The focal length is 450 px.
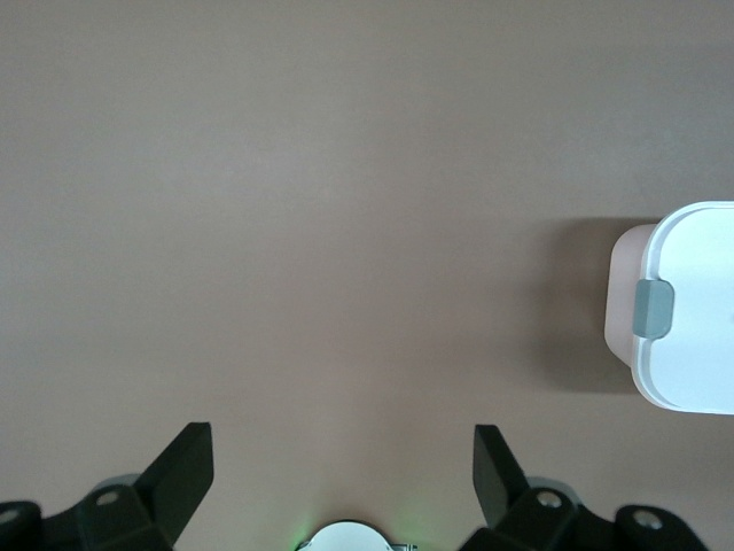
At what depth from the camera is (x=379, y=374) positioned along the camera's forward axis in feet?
2.23

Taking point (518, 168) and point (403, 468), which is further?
point (403, 468)

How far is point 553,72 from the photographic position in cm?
60.3

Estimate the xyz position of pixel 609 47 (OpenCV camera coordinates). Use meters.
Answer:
(0.322, -0.314, 0.594)

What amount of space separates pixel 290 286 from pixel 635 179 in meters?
0.52

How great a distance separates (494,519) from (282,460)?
2.155ft

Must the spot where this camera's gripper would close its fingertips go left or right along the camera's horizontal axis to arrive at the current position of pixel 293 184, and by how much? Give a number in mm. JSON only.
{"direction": "left", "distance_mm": 102}

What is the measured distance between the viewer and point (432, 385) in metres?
0.68

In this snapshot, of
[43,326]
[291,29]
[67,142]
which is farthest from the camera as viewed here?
[43,326]

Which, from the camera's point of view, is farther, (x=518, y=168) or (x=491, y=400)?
(x=491, y=400)

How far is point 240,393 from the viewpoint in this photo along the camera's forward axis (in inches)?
27.43

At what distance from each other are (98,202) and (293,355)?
37.2cm

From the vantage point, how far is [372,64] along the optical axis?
613 mm

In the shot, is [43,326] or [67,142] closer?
[67,142]

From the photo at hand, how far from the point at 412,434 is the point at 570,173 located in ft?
1.48

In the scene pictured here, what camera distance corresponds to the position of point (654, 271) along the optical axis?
1.599 ft

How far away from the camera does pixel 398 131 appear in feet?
2.05

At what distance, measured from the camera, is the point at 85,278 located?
681mm

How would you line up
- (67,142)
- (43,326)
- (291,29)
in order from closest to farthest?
(291,29), (67,142), (43,326)

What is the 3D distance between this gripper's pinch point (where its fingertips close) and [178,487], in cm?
5.9

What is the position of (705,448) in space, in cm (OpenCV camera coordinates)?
(51.1, 25.6, 67.2)

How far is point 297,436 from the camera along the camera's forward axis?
2.307 ft

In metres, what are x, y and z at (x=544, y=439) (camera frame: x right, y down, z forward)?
(0.268, 0.245, 0.683)

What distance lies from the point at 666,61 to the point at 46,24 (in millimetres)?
862

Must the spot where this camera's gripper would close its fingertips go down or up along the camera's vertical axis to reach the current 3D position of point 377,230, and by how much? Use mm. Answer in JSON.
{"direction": "up", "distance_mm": 135}

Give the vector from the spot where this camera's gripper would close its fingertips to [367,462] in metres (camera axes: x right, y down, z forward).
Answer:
(0.006, 0.226, 0.540)

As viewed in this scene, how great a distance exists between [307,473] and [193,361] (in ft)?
0.84
